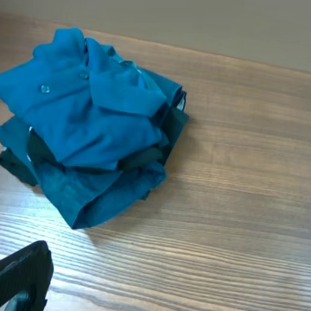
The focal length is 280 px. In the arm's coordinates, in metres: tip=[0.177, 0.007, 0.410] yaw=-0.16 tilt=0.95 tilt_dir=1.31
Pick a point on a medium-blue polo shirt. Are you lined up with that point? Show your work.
Medium-blue polo shirt: at (77, 103)
Where the gripper would land if lowered straight down: (154, 294)
Error right in the image ~ -0.128 m
Error up in the image ~ 0.233 m
Image right, in the arm's axes = (cos(yaw), sin(yaw)) = (cos(-0.16), sin(-0.16)) = (0.987, -0.159)
Image up, in the arm's axes = (-sin(yaw), cos(yaw)) = (0.159, 0.987)
Move = error right * image right + error up * image up = -0.128 * (0.987, -0.159) + 0.233 * (0.159, 0.987) = (-0.089, 0.250) m
Goal = tip + move = (0.177, 0.007) + (-0.089, 0.250) = (0.088, 0.257) m
Length of the move = sqrt((-0.089)**2 + 0.250**2) = 0.265 m
Lined up (within 0.02 m)? 0.265 >= 0.02, so no
